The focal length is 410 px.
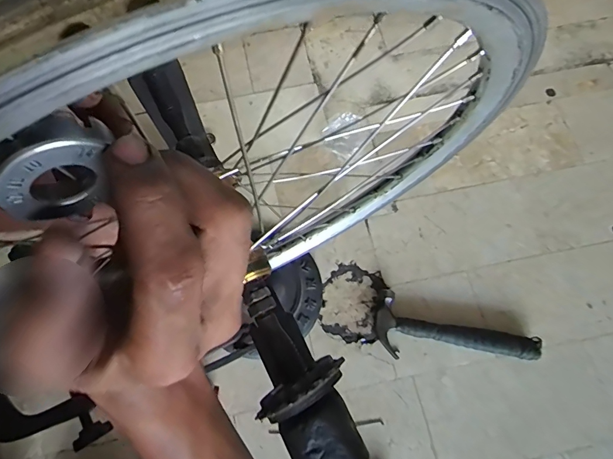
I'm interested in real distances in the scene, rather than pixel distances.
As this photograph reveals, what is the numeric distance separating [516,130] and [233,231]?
0.868m

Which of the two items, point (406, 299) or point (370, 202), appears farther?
point (406, 299)

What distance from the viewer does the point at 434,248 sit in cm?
78.6

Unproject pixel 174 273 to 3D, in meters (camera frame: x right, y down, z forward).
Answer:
(-0.039, 0.013, 0.118)

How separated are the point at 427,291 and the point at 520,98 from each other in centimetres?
46.4

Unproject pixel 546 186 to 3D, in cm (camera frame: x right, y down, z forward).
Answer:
(46.1, -8.6, 84.4)

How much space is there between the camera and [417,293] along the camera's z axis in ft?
2.443

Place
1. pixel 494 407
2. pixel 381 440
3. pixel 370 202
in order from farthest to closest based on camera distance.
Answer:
pixel 494 407 → pixel 381 440 → pixel 370 202

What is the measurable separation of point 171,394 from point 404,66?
87.9 centimetres

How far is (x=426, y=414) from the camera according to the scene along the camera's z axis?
71.4 centimetres

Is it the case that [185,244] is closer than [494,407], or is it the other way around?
[185,244]

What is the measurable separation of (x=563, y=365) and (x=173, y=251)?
2.571 ft

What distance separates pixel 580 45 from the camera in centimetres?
91.5

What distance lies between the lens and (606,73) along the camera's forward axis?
0.898 metres

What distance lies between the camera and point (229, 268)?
0.152 metres

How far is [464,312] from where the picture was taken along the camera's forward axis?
0.744 meters

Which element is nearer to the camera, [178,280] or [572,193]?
[178,280]

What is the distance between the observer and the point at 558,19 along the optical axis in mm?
928

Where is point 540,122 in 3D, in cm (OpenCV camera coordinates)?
(46.4, -21.6, 86.0)

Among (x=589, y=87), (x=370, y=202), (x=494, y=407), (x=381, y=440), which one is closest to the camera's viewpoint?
(x=370, y=202)

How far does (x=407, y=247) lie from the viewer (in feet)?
2.587

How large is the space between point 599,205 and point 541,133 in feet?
0.555

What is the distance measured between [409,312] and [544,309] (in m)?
0.247
